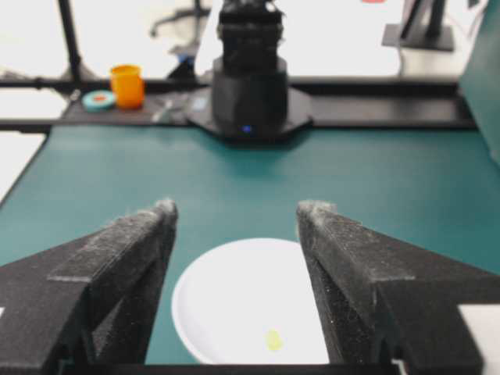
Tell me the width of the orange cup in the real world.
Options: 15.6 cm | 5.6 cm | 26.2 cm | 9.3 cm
5.6 cm

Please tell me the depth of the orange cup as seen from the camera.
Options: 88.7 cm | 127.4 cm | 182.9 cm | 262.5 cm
88.7 cm

